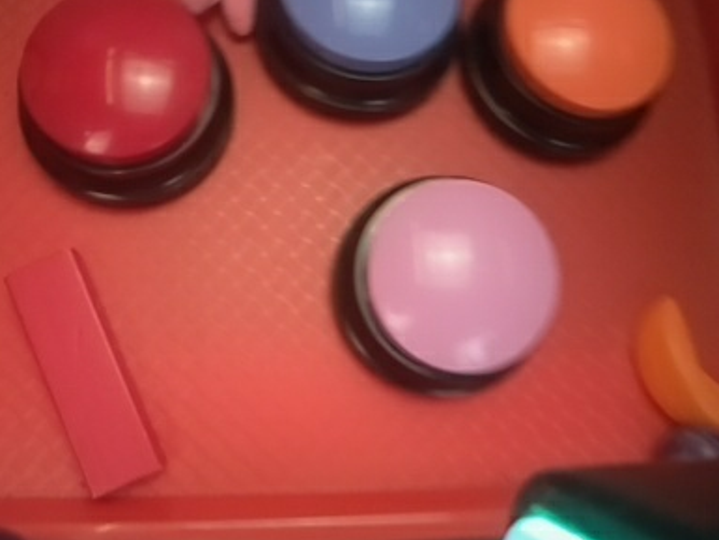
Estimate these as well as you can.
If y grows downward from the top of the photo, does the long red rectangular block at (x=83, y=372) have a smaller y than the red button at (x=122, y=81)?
no
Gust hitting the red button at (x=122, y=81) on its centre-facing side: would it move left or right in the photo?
left
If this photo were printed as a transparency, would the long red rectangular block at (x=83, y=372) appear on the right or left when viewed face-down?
right
